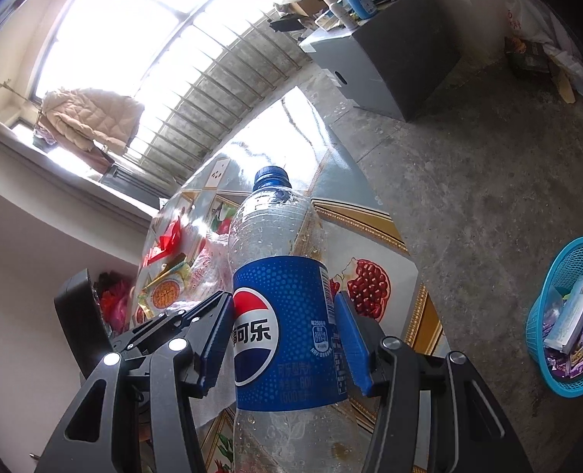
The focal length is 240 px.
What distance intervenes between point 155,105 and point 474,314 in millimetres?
2502

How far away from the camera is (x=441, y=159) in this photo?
0.599 metres

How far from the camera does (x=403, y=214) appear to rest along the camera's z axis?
637mm

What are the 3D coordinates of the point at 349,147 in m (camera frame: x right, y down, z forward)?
(0.237, -0.365, 0.898)

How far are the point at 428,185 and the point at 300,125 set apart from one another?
1.698ft

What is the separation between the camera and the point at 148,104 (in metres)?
1.631

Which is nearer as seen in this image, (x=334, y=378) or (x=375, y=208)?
(x=334, y=378)

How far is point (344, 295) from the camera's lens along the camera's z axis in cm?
11.2

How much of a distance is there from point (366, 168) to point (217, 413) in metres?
0.822

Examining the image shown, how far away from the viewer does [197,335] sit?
8.4 cm

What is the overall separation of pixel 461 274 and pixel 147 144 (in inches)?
101.94

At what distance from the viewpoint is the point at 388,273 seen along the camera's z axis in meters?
0.136

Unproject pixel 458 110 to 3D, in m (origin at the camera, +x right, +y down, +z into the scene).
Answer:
(0.594, -0.447, 0.593)

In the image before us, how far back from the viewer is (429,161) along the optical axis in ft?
2.058

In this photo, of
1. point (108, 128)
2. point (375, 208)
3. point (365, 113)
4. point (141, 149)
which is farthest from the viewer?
point (141, 149)

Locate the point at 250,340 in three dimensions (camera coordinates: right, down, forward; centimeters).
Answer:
(-1.8, 4.7, 9.9)

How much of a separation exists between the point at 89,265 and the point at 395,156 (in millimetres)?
1603

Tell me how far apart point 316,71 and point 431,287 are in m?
1.644

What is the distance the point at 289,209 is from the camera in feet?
0.445

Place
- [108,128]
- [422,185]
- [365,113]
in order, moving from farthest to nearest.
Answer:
1. [108,128]
2. [365,113]
3. [422,185]

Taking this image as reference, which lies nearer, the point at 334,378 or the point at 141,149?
the point at 334,378

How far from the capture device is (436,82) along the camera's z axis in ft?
2.174

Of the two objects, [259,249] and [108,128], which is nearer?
[259,249]
